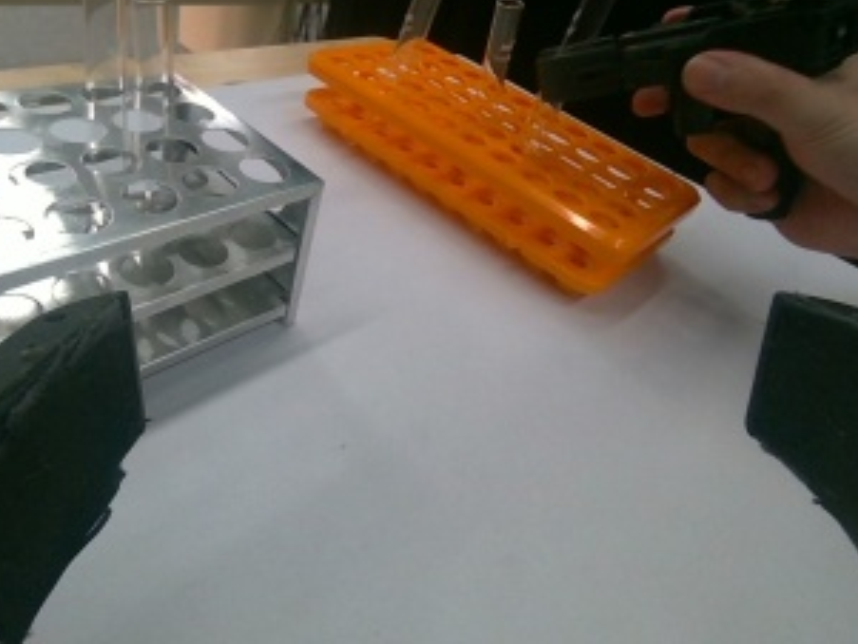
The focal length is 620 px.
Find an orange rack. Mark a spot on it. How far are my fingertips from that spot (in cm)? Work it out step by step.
Where the fingertips would meet: pixel (433, 313), depth ≈ 11.2 cm
Orange rack: pixel (548, 186), depth ≈ 33.8 cm
Ahead = object depth - fingertip depth = 33.8 - 11.2 = 22.6 cm
Right of the fingertips ≈ 8.3 cm
Down from the fingertips ≈ -6.5 cm
Total distance = √(ahead² + right² + down²) = √(22.6² + 8.3² + (-6.5)²) = 24.9 cm
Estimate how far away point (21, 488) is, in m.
0.064
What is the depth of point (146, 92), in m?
0.252
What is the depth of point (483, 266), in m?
0.351
